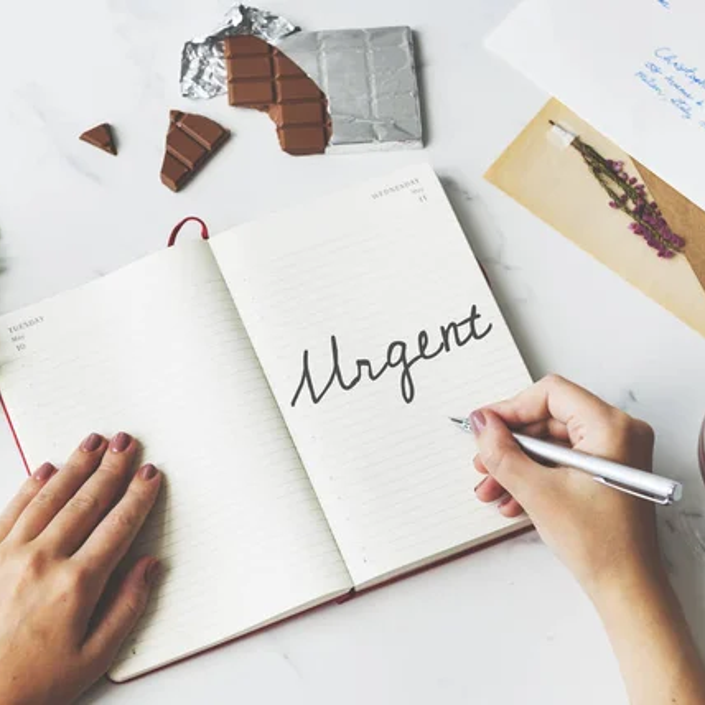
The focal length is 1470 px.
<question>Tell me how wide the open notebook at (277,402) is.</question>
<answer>Around 27.7 centimetres.</answer>
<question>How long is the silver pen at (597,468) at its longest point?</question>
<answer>Around 12.3 centimetres.</answer>
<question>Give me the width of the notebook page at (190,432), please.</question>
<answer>Around 13.9 centimetres.</answer>
